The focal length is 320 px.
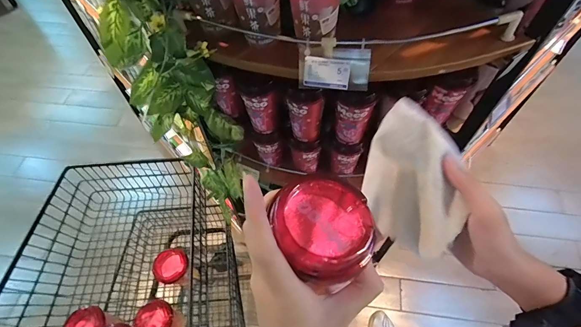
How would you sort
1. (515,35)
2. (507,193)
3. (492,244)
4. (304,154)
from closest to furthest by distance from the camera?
1. (492,244)
2. (515,35)
3. (304,154)
4. (507,193)

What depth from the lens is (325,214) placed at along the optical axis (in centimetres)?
24.7

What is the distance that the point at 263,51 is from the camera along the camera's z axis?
497 mm

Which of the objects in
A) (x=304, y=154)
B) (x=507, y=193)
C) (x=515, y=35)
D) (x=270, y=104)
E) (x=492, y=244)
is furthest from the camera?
(x=507, y=193)

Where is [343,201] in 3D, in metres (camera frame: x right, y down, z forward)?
(0.042, 0.030, 0.253)

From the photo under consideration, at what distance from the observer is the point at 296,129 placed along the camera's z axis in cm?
63.1

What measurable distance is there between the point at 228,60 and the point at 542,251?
179.9cm

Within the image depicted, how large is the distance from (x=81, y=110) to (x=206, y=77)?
2.067 m

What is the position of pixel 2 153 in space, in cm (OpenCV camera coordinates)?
(-187.8, -6.6, 212.7)

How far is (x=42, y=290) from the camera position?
0.790 m

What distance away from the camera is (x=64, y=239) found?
34.35 inches

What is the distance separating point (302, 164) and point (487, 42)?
1.347 ft

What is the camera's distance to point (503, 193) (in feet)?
5.812

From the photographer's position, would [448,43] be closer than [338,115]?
Yes

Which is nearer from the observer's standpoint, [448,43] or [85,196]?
[448,43]

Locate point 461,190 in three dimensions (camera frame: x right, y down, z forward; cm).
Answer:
(16.7, 2.6, 31.1)

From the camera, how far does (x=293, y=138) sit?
667 mm

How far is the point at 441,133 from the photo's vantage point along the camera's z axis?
1.103 ft

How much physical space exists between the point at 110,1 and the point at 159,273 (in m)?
0.574

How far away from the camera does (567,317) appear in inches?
12.42

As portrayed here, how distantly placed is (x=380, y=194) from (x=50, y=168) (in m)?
2.340

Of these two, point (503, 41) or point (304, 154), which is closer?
point (503, 41)

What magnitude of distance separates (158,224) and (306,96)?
2.240 ft
